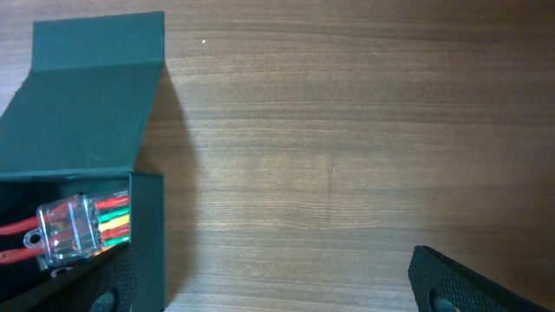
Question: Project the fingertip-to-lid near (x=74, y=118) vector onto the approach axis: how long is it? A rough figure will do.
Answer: The lid is 27 cm ahead.

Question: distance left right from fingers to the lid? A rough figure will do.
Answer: For the lid: 26 cm left.

